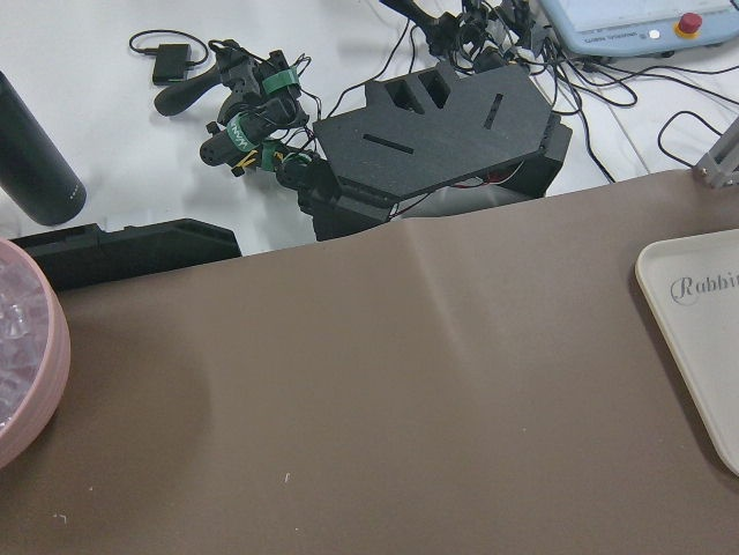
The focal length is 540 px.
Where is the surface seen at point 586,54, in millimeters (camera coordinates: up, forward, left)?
(320, 762, -307)

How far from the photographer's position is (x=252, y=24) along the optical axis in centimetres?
80.3

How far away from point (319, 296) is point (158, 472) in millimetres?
189

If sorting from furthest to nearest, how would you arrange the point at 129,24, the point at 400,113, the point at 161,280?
the point at 129,24, the point at 400,113, the point at 161,280

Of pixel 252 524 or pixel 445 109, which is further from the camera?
pixel 445 109

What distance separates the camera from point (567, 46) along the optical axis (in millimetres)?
764

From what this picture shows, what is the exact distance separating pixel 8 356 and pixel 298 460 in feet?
0.744

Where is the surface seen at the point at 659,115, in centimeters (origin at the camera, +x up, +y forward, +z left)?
(22.9, 74.1, -40.1)

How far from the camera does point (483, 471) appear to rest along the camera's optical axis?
0.415m

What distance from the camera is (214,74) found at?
655mm

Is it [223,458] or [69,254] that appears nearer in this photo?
[223,458]

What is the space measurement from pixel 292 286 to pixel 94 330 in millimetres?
173

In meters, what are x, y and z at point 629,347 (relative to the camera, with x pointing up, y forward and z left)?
(-0.058, 0.465, -0.225)

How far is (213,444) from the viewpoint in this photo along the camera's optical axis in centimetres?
42.0

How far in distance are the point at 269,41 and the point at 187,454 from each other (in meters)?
0.610

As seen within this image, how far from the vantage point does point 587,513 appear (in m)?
0.403

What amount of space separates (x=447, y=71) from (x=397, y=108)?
8.2cm

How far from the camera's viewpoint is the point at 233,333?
1.519ft

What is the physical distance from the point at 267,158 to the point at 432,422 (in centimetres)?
38.2

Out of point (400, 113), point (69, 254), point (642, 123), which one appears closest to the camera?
point (69, 254)

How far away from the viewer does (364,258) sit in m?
0.498

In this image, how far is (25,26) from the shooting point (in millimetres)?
788

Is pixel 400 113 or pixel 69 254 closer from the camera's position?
pixel 69 254
